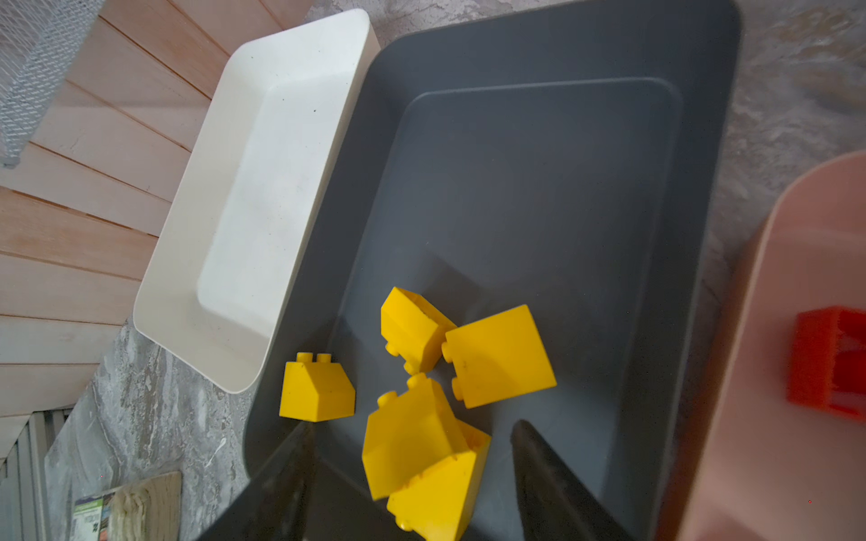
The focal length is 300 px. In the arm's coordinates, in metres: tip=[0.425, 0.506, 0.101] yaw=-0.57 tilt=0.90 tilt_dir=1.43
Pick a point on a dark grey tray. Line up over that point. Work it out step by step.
Dark grey tray: pixel (521, 179)
Where the gripper would land: (442, 424)
Offset right in the picture ≈ 0.037 m
Offset up in the picture ≈ 0.120 m
Picture right, in the arm's axes = (cos(yaw), sin(yaw)) = (cos(-0.57), sin(-0.57)) = (0.842, -0.540)
Picture up, in the arm's axes = (-sin(yaw), cos(yaw)) = (0.540, 0.842)
Move = offset right × picture right + offset up × picture up = 0.037 × (0.842, -0.540) + 0.120 × (0.540, 0.842) = (0.096, 0.081) m
New position = tip + move = (0.425, 0.506) + (0.096, 0.081) = (0.521, 0.587) m
Length of the move = √(0.096² + 0.081²) = 0.126 m
Already lined up (within 0.02 m)? 0.126 ≥ 0.02, so no
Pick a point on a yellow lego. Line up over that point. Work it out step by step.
Yellow lego: pixel (416, 325)
Where the gripper would land: (442, 424)
Offset right in the picture ≈ -0.018 m
Offset up in the picture ≈ 0.039 m
Picture right, in the arm's axes = (cos(yaw), sin(yaw)) = (cos(-0.57), sin(-0.57)) = (0.842, -0.540)
Picture up, in the arm's axes = (-sin(yaw), cos(yaw)) = (0.540, 0.842)
Move = offset right × picture right + offset up × picture up = -0.018 × (0.842, -0.540) + 0.039 × (0.540, 0.842) = (0.006, 0.043) m
New position = tip + move = (0.425, 0.506) + (0.006, 0.043) = (0.431, 0.549) m
Length of the move = √(0.006² + 0.043²) = 0.043 m
Already lined up (within 0.02 m)? 0.043 ≥ 0.02, so no
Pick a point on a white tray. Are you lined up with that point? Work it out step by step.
White tray: pixel (218, 280)
Where the gripper would land: (442, 424)
Offset right in the picture ≈ -0.243 m
Offset up in the picture ≈ 0.098 m
Picture right, in the arm's axes = (cos(yaw), sin(yaw)) = (cos(-0.57), sin(-0.57)) = (0.842, -0.540)
Picture up, in the arm's axes = (-sin(yaw), cos(yaw)) = (0.540, 0.842)
Move = offset right × picture right + offset up × picture up = -0.243 × (0.842, -0.540) + 0.098 × (0.540, 0.842) = (-0.152, 0.214) m
New position = tip + move = (0.425, 0.506) + (-0.152, 0.214) = (0.273, 0.720) m
Length of the move = √((-0.152)² + 0.214²) = 0.262 m
Lined up (within 0.02 m)? 0.262 ≥ 0.02, so no
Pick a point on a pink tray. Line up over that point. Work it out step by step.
Pink tray: pixel (768, 479)
Where the gripper would land: (442, 424)
Offset right in the picture ≈ 0.107 m
Offset up in the picture ≈ -0.016 m
Picture right, in the arm's axes = (cos(yaw), sin(yaw)) = (cos(-0.57), sin(-0.57)) = (0.842, -0.540)
Picture up, in the arm's axes = (-sin(yaw), cos(yaw)) = (0.540, 0.842)
Move = offset right × picture right + offset up × picture up = 0.107 × (0.842, -0.540) + (-0.016) × (0.540, 0.842) = (0.081, -0.071) m
New position = tip + move = (0.425, 0.506) + (0.081, -0.071) = (0.506, 0.435) m
Length of the move = √(0.081² + (-0.071)²) = 0.108 m
Already lined up (within 0.02 m)? 0.108 ≥ 0.02, so no
